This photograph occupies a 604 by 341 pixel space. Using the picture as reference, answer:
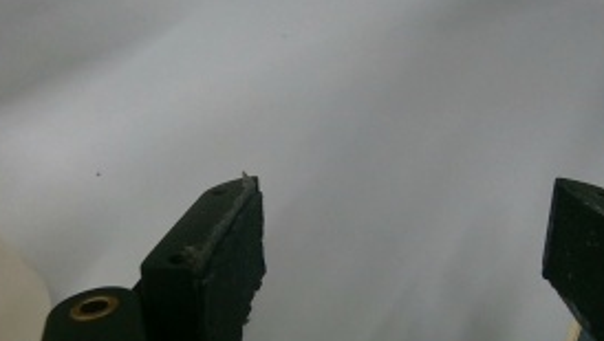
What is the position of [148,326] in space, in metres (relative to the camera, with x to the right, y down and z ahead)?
(-0.022, 0.023, 0.073)

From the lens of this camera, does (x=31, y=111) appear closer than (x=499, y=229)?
No

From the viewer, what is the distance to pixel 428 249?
0.517ft

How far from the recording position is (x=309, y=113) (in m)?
0.205

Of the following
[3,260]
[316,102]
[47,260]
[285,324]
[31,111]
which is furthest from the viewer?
[31,111]

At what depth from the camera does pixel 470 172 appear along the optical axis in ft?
0.570

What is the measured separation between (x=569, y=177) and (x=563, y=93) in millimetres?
45

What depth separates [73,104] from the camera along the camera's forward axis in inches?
8.98

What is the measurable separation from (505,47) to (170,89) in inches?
6.09

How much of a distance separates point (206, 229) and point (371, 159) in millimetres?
113

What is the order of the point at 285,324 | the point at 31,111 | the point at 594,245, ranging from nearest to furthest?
1. the point at 594,245
2. the point at 285,324
3. the point at 31,111

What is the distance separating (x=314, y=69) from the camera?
0.221m

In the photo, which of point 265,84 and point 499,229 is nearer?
point 499,229

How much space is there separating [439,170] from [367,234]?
0.039 meters

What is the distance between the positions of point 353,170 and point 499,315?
74 millimetres

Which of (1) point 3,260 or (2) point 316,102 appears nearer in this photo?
(1) point 3,260

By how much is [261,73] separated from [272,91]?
0.014 metres

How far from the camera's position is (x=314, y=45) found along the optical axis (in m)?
0.232

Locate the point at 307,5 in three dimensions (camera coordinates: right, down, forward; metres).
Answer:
(0.004, -0.086, 0.252)

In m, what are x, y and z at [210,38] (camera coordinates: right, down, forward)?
(-0.044, -0.065, 0.246)

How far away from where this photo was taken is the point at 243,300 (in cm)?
8.9

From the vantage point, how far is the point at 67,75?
0.242 metres

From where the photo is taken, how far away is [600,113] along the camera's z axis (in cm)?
18.1
